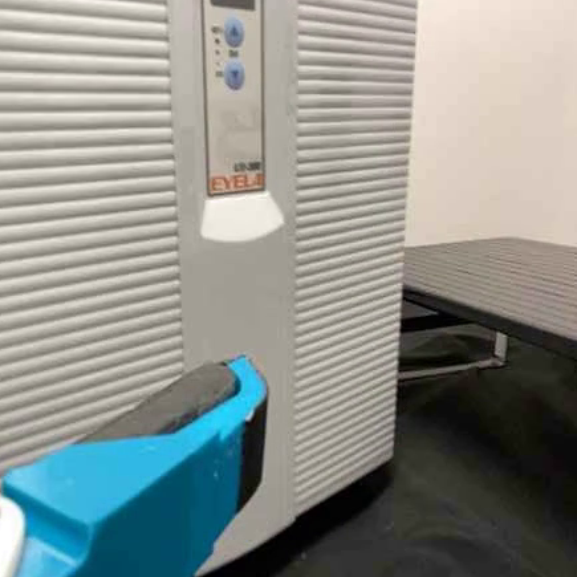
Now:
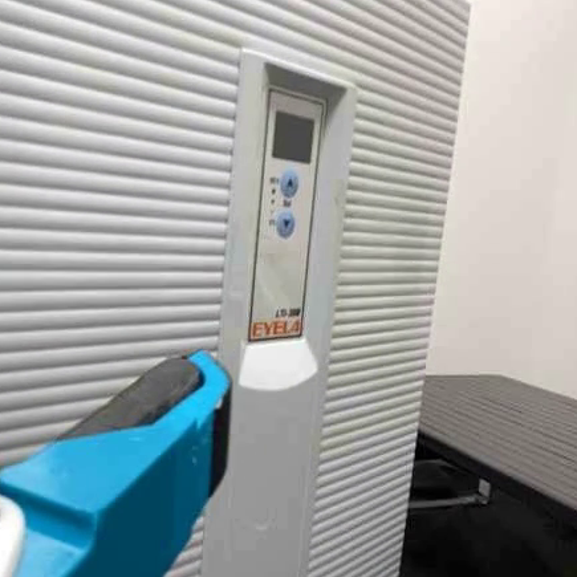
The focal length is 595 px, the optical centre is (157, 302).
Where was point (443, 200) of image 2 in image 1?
[411, 42]
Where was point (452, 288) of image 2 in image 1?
[461, 156]
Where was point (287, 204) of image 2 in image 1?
[233, 55]
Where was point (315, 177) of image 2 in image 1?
[261, 23]
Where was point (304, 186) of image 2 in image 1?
[250, 34]
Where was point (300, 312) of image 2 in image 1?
[260, 165]
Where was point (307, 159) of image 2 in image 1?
[250, 5]
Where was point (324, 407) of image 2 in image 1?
[296, 259]
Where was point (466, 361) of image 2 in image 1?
[479, 230]
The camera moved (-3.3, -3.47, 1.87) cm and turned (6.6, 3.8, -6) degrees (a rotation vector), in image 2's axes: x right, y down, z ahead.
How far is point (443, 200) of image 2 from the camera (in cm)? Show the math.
Same point in image 1: (411, 42)
Lens distortion: small
Corrected for the turn = (411, 42) rotated by (-6.6, -3.8, 6) degrees = (377, 149)
Disparity in x = 377 - 443 = -66 px
Pixels from centre = 377 - 157 = 220 px
Depth = (focal length * move right - pixels from centre * move ahead) / disparity = (595 * (-3.3) - 220 * 1.87) / (-66) = (-1963.5 - 411.4) / (-66) = -2374.9 / (-66) = 36.0 cm
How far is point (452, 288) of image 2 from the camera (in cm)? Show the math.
Same point in image 1: (461, 156)
Lens distortion: small
Corrected for the turn = (461, 156) rotated by (-6.6, -3.8, 6) degrees = (417, 259)
Disparity in x = 417 - 452 = -35 px
Pixels from centre = 417 - 157 = 260 px
Depth = (focal length * move right - pixels from centre * move ahead) / disparity = (595 * (-3.3) - 260 * 1.87) / (-35) = (-1963.5 - 486.2) / (-35) = -2449.7 / (-35) = 70.0 cm
